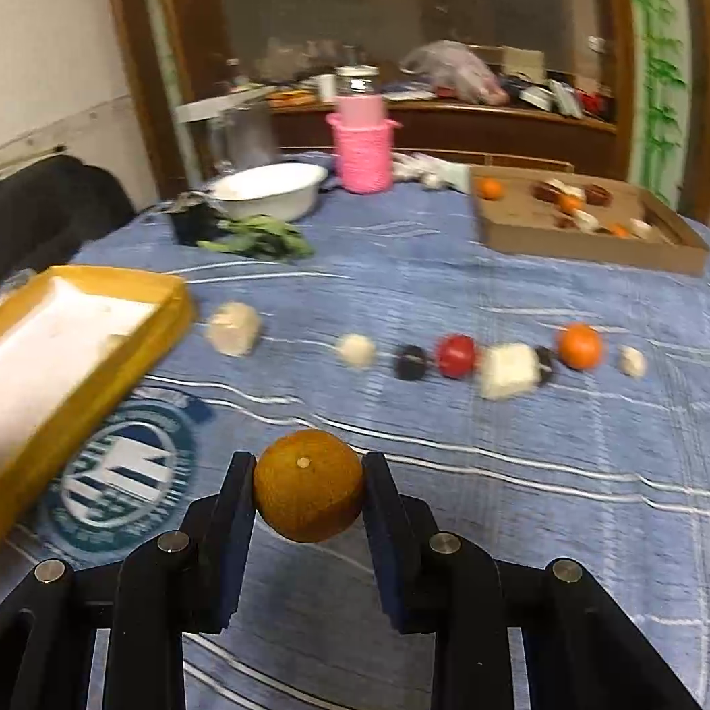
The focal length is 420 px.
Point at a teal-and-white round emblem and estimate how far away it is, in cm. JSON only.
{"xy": [125, 474], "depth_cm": 24.3}
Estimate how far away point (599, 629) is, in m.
0.04
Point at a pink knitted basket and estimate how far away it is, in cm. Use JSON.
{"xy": [363, 152], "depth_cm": 51.2}
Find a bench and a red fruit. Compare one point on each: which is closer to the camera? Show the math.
Bench: pixel (611, 481), depth ~ 18.3 cm
Red fruit: pixel (457, 354), depth ~ 25.6 cm
Depths: 18.3 < 25.6
Closer to the camera: bench
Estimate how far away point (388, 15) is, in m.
0.81
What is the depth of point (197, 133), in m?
1.16
